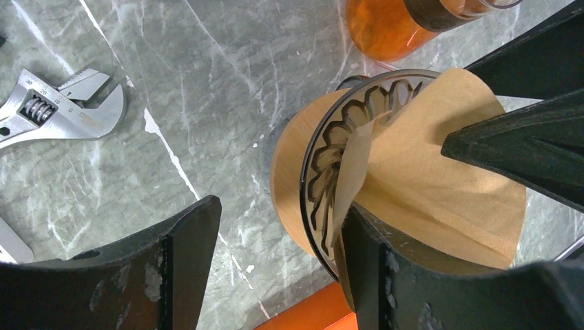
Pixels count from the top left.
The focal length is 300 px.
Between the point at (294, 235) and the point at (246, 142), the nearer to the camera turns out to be the point at (294, 235).
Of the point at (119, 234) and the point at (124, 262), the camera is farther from the point at (119, 234).
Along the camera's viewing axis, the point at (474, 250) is 13.8 centimeters out.
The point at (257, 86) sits 27.7 centimeters from the camera.
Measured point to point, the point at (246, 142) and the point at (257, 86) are 5.3 centimeters apart.
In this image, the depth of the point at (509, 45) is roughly 16.2 centimeters.
